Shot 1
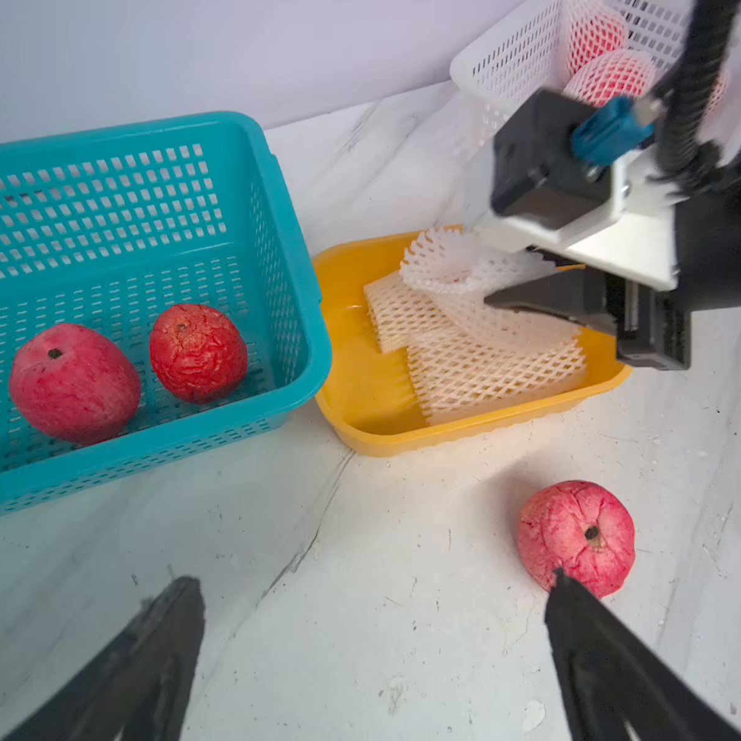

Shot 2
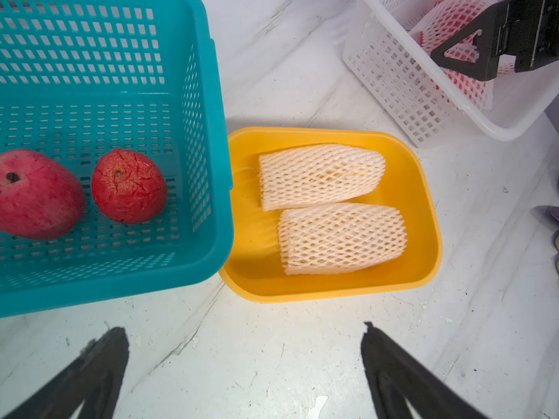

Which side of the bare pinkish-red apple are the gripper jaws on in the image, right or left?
right

